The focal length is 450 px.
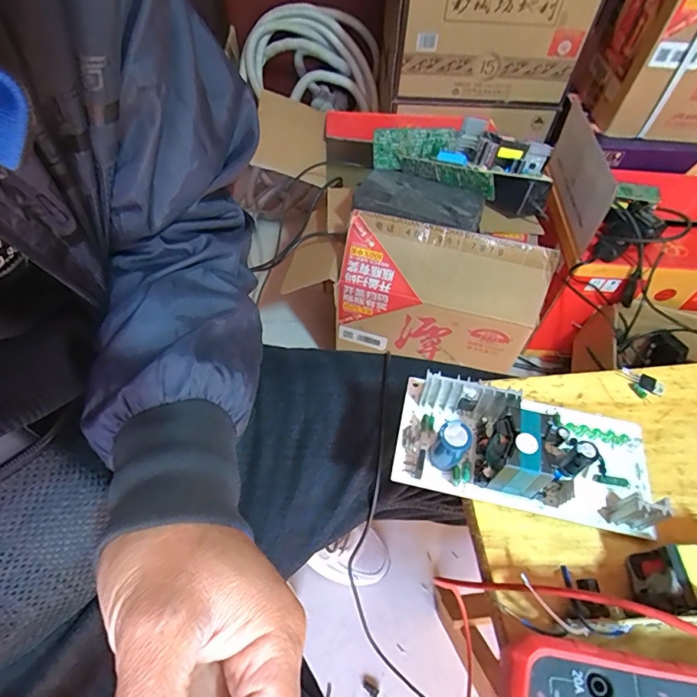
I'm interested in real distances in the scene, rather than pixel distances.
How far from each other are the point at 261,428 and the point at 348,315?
432mm

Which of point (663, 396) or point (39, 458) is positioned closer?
point (39, 458)

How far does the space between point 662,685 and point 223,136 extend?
1.183 feet

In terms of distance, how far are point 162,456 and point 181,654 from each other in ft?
0.274

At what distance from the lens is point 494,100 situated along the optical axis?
98.1 centimetres

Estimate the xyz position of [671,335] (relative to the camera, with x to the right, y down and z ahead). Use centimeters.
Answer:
(59.9, -2.5, 84.4)

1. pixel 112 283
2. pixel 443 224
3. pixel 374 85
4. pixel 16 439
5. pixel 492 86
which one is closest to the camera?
pixel 16 439

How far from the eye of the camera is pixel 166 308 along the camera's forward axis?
274 millimetres

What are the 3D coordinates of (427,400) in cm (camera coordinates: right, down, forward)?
(5.0, 3.4, 29.1)

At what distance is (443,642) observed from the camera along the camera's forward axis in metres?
0.679

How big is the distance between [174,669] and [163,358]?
13.9cm

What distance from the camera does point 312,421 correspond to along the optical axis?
0.379m

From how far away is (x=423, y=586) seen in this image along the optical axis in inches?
28.73

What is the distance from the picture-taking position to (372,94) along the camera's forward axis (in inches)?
46.61

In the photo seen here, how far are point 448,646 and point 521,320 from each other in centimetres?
49.5

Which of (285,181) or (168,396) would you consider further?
(285,181)

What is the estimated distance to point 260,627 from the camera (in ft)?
0.578

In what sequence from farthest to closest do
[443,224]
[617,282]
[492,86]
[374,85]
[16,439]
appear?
[374,85]
[492,86]
[617,282]
[443,224]
[16,439]

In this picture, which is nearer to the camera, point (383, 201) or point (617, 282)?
point (383, 201)

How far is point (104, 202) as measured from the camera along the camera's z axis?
0.859ft

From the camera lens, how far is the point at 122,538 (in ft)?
0.610

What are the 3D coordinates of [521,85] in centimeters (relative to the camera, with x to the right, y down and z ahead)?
(36.0, -54.8, 94.7)

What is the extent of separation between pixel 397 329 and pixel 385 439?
0.419 meters
